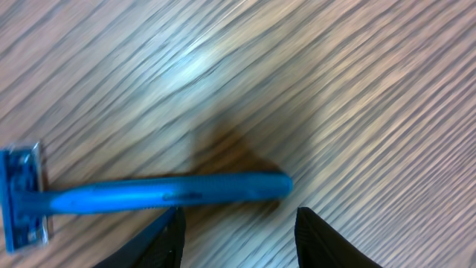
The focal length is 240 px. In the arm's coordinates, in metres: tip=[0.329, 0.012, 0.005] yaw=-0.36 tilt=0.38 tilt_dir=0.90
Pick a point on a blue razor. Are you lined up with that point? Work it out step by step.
Blue razor: pixel (30, 204)
Spot straight below the gripper: (231, 207)
Error right in the picture ≈ -0.083 m
Error up in the picture ≈ 0.004 m
Picture right, in the arm's axes = (cos(yaw), sin(yaw)) = (cos(-0.36), sin(-0.36)) = (0.936, -0.352)
Picture up, in the arm's axes = (-sin(yaw), cos(yaw)) = (0.352, 0.936)
Move = error right × picture right + error up × picture up = -0.083 × (0.936, -0.352) + 0.004 × (0.352, 0.936) = (-0.076, 0.033) m
Goal = tip + move = (0.329, 0.012) + (-0.076, 0.033) = (0.253, 0.045) m
Distance to move = √((-0.076)² + 0.033²) = 0.083 m
Lined up (within 0.02 m)? 0.083 ≥ 0.02, so no
